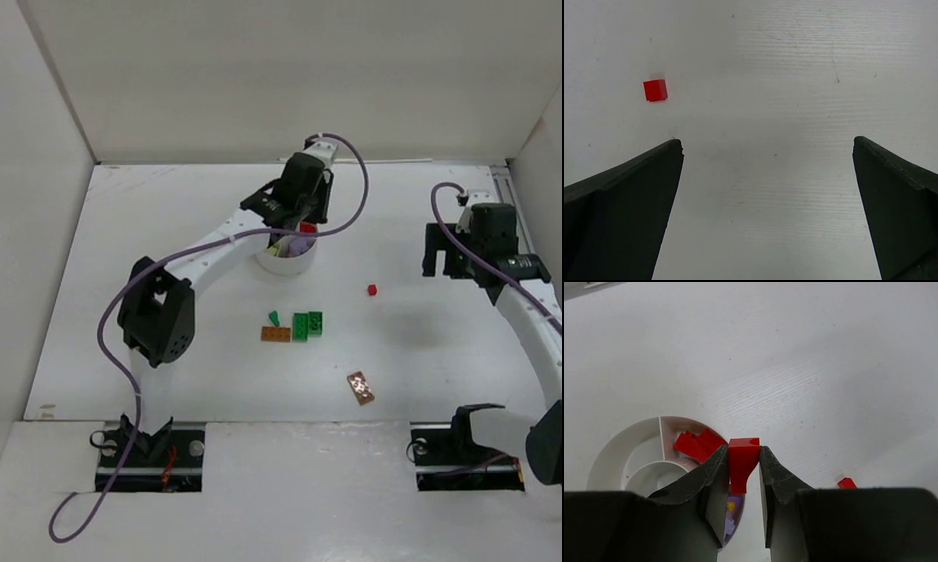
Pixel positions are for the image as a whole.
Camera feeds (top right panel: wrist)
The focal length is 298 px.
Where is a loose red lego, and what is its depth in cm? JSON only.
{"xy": [654, 90], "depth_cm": 28.9}
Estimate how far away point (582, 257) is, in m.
0.073
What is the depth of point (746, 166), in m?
0.309
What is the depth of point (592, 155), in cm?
31.2
